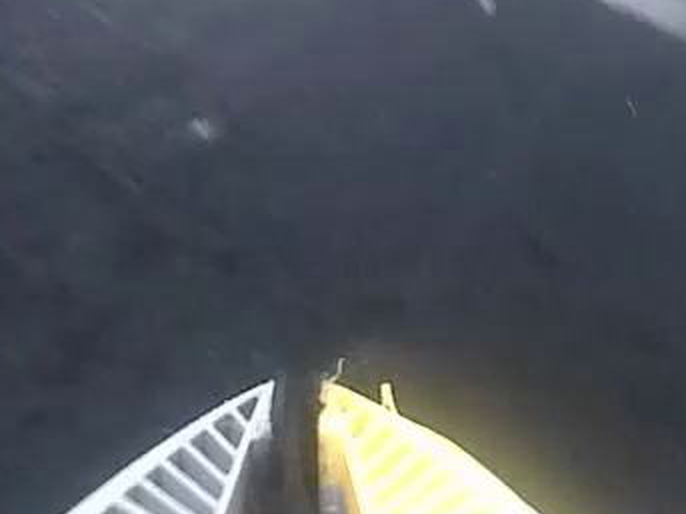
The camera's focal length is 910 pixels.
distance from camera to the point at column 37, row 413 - 23 centimetres
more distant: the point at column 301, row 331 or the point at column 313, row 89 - The point at column 313, row 89
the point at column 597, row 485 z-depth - 26 centimetres
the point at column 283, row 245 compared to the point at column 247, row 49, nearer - The point at column 283, row 245
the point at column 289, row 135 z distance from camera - 32 centimetres
